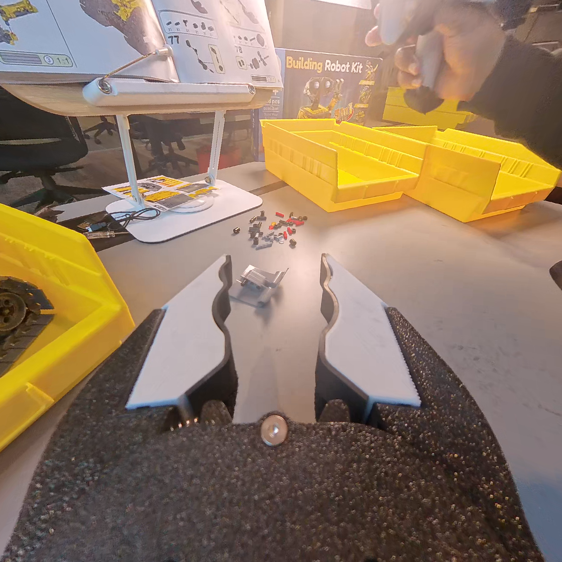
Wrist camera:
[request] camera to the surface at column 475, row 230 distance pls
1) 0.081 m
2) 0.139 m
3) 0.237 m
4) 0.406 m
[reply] 4) 0.406 m
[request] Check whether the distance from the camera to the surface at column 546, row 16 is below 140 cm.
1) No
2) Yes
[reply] 1) No
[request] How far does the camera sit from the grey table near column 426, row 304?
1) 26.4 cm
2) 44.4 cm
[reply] 1) 26.4 cm
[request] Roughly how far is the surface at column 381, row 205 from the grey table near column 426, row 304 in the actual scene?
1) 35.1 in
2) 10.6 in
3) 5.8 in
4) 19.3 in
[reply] 2) 10.6 in
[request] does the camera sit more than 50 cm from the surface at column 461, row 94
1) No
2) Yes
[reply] 1) No
